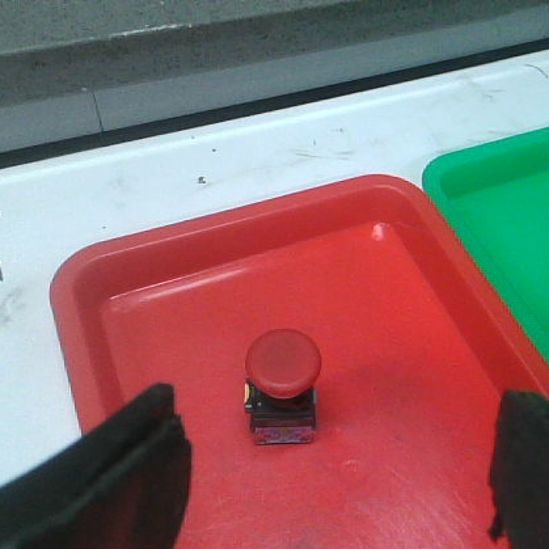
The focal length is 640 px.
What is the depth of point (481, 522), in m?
0.358
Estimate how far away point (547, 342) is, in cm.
40.5
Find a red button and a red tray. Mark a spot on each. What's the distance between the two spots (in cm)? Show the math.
Red button: at (283, 359), depth ≈ 32.3 cm
Red tray: at (355, 527), depth ≈ 35.0 cm
Difference in the image plane ≈ 10.1 cm
Depth difference = 35.0 − 32.3 = 2.7 cm
Distance = √(difference in the image plane² + depth difference²) = √(10.1² + 2.7²) = 10.5 cm
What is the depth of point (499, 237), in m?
0.490
